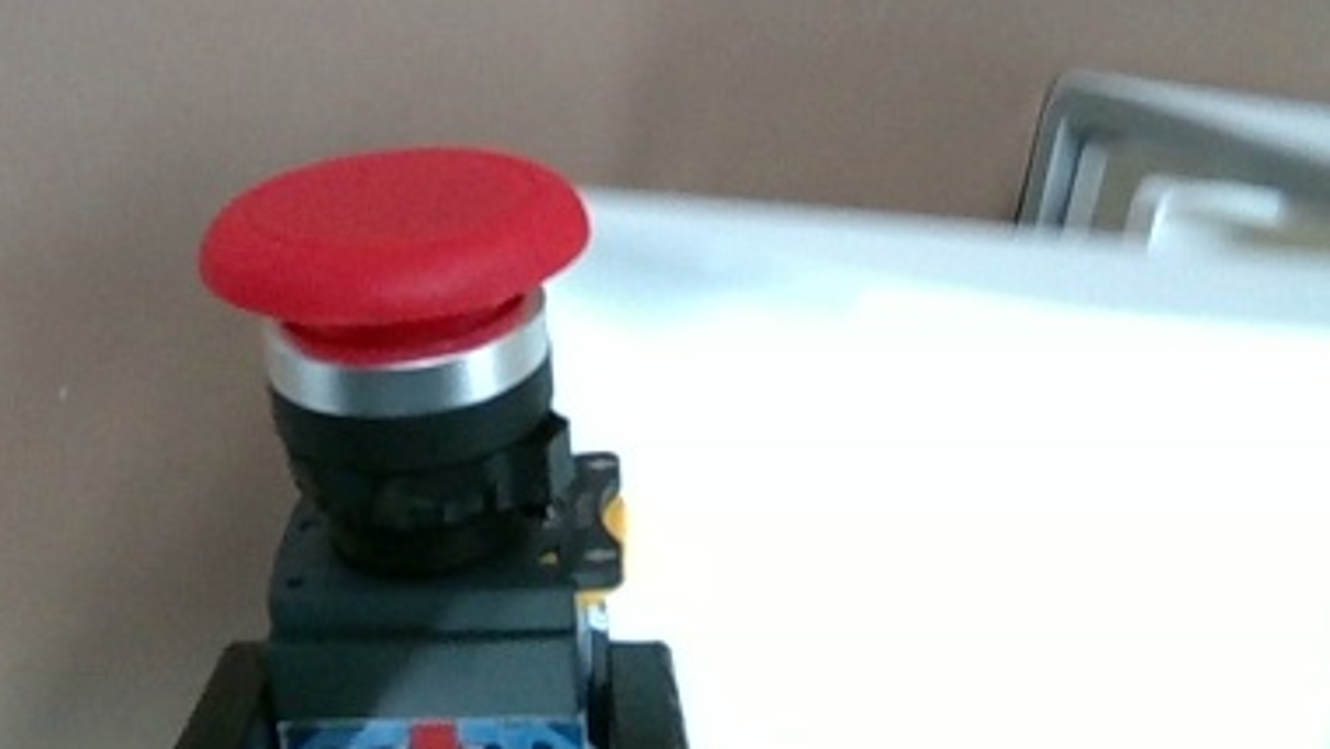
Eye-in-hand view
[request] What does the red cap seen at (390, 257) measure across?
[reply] Roughly 4.0 centimetres
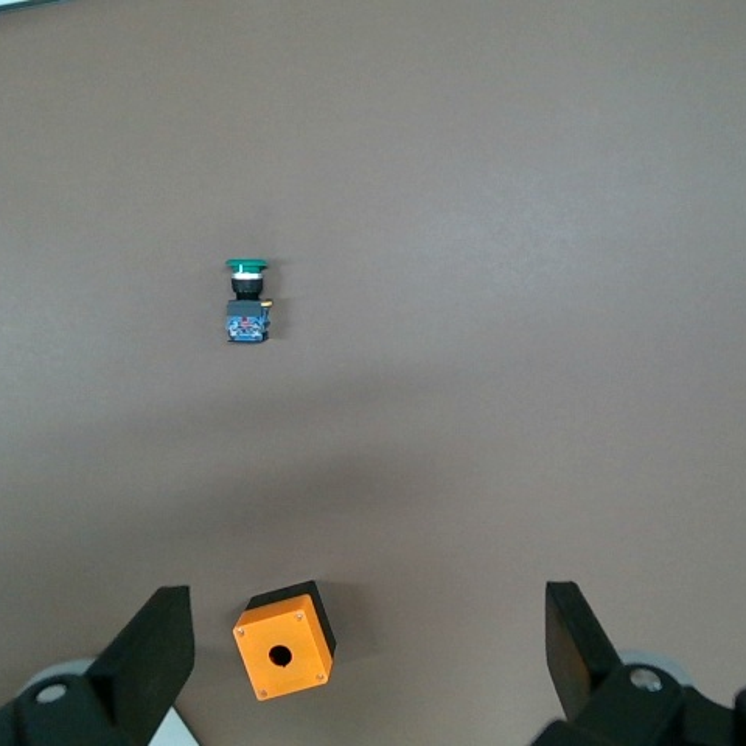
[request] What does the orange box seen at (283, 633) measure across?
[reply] Roughly 8.7 centimetres
